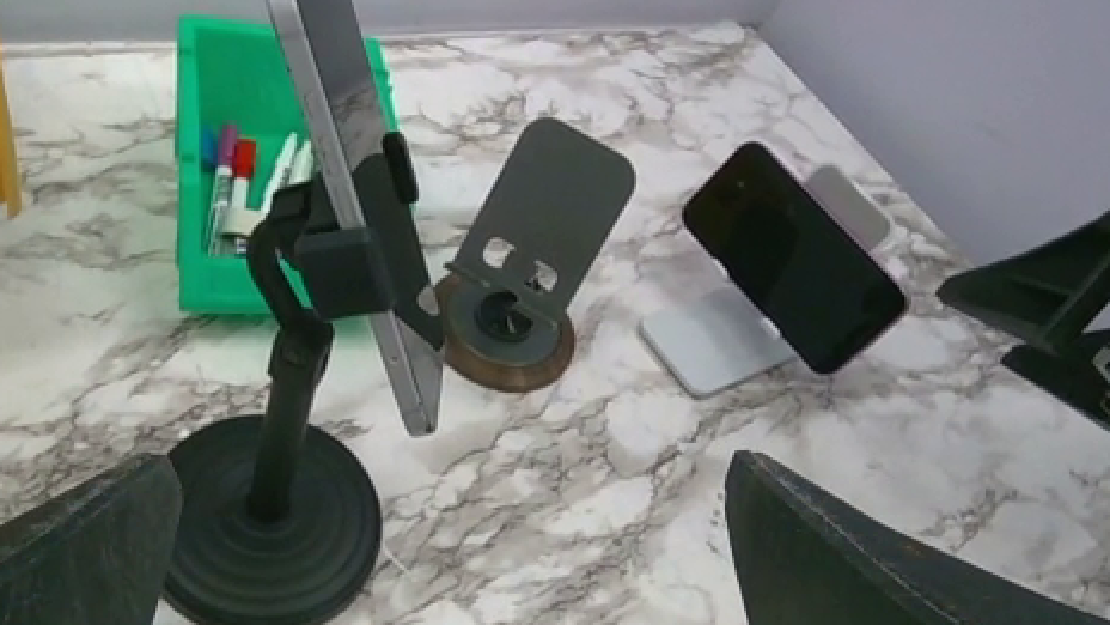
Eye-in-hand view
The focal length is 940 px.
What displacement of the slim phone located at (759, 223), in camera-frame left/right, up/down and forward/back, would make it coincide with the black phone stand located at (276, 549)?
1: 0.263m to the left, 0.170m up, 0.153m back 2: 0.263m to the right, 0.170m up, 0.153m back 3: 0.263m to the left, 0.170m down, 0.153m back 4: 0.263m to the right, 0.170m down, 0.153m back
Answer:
3
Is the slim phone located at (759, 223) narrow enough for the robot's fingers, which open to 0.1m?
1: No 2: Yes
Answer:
2
